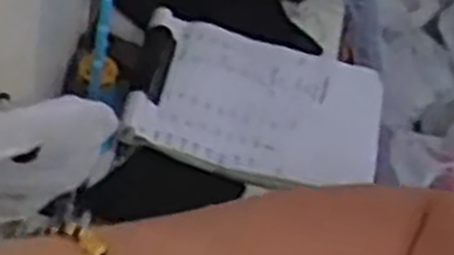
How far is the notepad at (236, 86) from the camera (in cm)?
55.0
